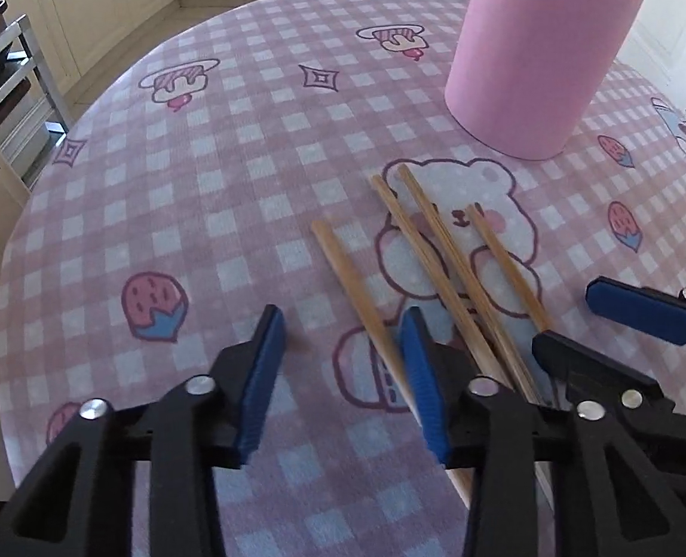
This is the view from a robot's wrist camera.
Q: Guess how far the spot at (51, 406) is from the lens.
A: approximately 10.3 cm
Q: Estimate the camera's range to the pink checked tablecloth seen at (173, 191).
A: approximately 14.8 cm
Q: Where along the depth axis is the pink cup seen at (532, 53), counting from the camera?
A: approximately 12.0 cm
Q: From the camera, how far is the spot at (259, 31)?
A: approximately 21.2 cm
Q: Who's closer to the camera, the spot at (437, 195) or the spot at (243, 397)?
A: the spot at (243, 397)
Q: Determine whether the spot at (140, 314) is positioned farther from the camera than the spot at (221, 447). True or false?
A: true
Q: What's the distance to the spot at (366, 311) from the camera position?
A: approximately 13.0 cm
